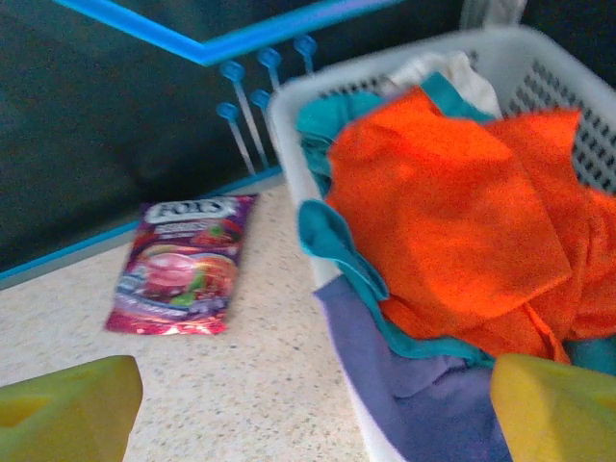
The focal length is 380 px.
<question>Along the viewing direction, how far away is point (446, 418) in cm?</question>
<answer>Roughly 21.8 cm from the viewpoint.</answer>
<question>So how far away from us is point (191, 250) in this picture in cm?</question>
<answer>The camera is 35.8 cm from point (191, 250).</answer>
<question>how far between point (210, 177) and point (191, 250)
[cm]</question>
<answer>Approximately 12.0 cm.</answer>
